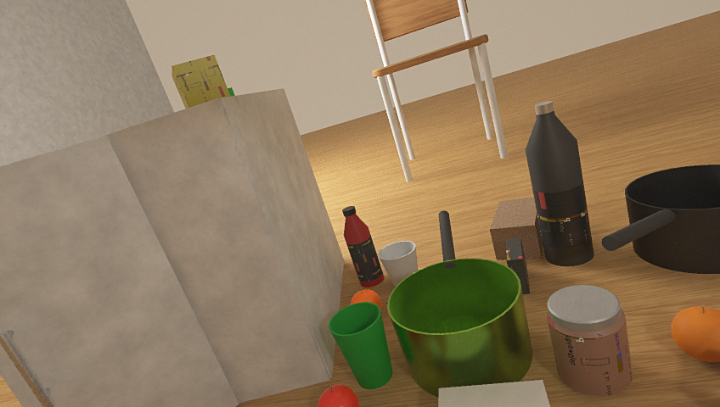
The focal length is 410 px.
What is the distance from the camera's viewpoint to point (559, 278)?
29.67 inches

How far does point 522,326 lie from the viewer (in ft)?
1.837

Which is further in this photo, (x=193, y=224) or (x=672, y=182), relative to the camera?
(x=672, y=182)

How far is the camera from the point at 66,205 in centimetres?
53.4

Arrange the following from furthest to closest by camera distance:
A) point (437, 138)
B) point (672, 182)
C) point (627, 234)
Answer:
point (437, 138), point (672, 182), point (627, 234)

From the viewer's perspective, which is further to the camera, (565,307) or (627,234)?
(627,234)

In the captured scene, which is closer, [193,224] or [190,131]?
[190,131]

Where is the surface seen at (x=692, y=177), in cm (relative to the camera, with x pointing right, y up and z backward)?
(62.9, 4.9, -76.6)

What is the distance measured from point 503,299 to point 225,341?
461mm

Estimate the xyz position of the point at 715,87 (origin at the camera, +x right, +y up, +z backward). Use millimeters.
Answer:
(1402, 457, -1599)

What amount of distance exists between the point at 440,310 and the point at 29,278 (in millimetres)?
611

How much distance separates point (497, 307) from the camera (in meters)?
0.688

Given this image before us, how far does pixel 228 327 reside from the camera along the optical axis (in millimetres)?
653

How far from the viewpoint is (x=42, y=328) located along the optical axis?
20.82 inches

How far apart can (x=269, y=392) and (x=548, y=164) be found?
628 millimetres

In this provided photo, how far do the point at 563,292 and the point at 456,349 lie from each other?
0.527ft

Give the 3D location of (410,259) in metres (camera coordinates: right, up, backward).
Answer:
(0.109, -0.121, -0.871)

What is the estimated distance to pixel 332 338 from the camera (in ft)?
2.500

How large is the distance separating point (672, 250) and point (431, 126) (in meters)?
2.173

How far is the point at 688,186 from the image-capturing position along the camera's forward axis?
0.775 m

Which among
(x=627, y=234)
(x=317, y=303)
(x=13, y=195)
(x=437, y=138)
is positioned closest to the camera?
(x=13, y=195)

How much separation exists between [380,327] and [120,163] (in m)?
0.445

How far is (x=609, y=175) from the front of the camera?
3.666 ft
